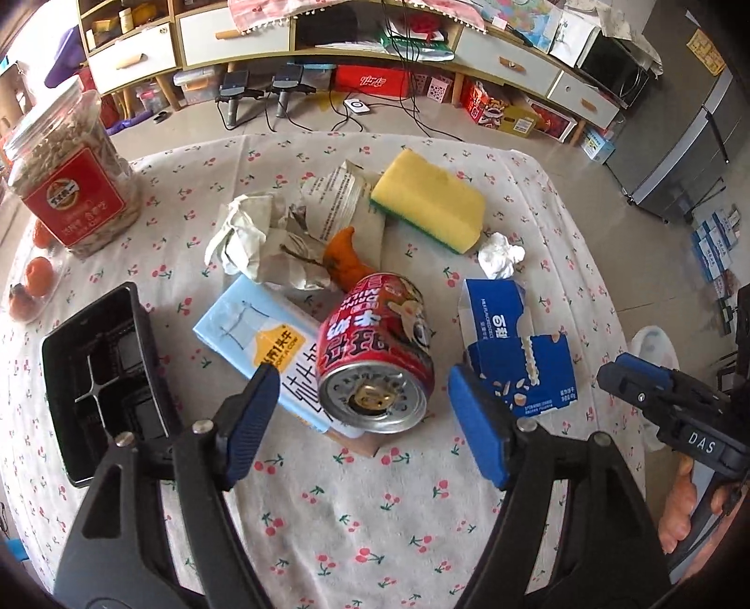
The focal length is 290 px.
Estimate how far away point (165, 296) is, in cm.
17.3
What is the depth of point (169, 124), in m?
0.72
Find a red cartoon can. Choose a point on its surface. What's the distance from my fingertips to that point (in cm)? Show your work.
Where the fingertips would meet: at (362, 369), depth ≈ 13.1 cm
Red cartoon can: at (376, 373), depth ≈ 10.5 cm
Ahead = object depth - fingertip depth = 10.5 - 13.1 = -2.6 cm
Right of the fingertips ≈ 0.5 cm
Down from the fingertips ≈ -0.6 cm
Total distance = √(ahead² + right² + down²) = √((-2.6)² + 0.5² + (-0.6)²) = 2.7 cm
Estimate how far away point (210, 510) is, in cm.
4.2
